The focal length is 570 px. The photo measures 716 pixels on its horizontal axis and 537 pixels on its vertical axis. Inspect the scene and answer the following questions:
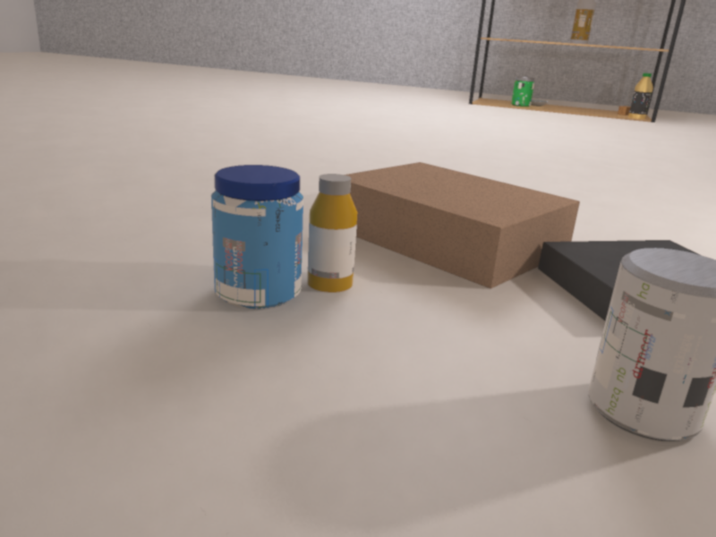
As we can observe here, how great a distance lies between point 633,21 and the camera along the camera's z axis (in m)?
2.471

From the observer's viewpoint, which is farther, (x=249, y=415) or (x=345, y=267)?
(x=345, y=267)

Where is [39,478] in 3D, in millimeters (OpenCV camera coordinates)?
(-172, 114, 311)

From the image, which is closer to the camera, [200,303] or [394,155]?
[200,303]

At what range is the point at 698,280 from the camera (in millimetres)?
342

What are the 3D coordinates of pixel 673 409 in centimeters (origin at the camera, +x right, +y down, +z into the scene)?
(19.8, 8.8, 36.0)

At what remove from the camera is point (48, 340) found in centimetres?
44.2

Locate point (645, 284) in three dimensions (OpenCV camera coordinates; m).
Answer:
(0.175, 0.010, 0.348)

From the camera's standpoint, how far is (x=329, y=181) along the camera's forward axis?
1.713 ft

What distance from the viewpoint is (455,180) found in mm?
739

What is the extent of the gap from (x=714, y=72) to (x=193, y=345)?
8.950 ft

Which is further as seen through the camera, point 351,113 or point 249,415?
point 351,113

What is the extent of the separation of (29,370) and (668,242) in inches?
25.45

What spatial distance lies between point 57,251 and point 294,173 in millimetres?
286

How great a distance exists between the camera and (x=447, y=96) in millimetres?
2520

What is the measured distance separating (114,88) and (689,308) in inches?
82.31

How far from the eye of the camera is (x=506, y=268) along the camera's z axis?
1.957ft

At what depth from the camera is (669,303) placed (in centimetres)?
34.0

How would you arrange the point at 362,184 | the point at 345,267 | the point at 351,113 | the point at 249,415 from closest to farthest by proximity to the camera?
the point at 249,415
the point at 345,267
the point at 362,184
the point at 351,113

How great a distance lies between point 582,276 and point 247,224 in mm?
328

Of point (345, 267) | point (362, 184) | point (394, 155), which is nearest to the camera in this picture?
point (345, 267)

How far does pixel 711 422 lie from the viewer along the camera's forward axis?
397 mm

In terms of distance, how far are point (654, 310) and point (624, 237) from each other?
0.471 m
